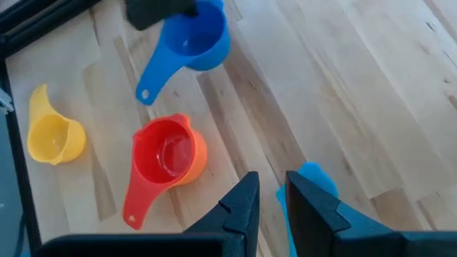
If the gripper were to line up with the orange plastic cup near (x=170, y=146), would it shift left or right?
For the orange plastic cup near (x=170, y=146), it's left.
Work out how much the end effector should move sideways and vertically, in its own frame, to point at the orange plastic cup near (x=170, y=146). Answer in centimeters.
Move 12.0 cm to the left and 7.1 cm down.
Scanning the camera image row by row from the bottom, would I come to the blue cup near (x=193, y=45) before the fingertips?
No.
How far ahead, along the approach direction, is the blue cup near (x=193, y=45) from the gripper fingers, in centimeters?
21.1 cm or so.
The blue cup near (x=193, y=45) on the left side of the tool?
Yes.
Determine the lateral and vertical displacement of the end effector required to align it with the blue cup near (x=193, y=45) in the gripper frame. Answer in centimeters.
The sideways and vertical offset from the gripper's axis to the blue cup near (x=193, y=45) is 7.7 cm to the left and 5.7 cm up.
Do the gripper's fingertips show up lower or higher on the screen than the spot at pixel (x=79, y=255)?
In the picture, the gripper's fingertips appear higher than the spot at pixel (x=79, y=255).
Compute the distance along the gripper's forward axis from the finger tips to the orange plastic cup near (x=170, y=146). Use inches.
Looks like 8.5 in.
